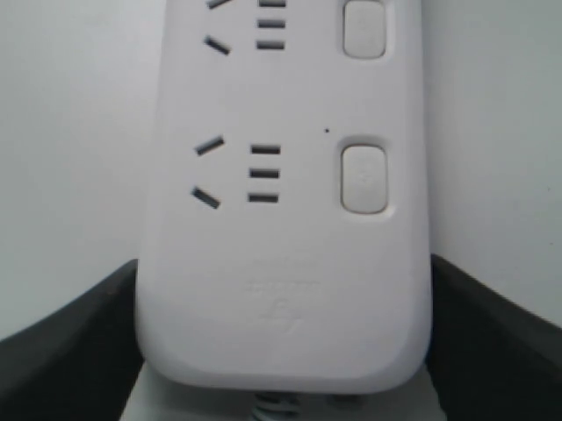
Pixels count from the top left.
Taking depth into account, the switch at (364, 180) and the power strip at (281, 264) are 2.8 cm apart.
Seen from the camera, the switch at (364, 180) lies at a depth of 10.2 cm.
Measured in 3D, the distance from the spot at pixel (448, 217) to the spot at pixel (468, 217) is 0.6 cm.
Compared with the power strip at (281, 264), the spot at pixel (379, 396) is farther from the lens by 2.7 cm.
The spot at pixel (484, 187) lies at roughly 13.7 cm from the camera.
In camera coordinates, the spot at pixel (366, 130) has a depth of 10.6 cm.
The segment joining the spot at pixel (195, 287) and the spot at pixel (171, 114) has a length of 4.2 cm.
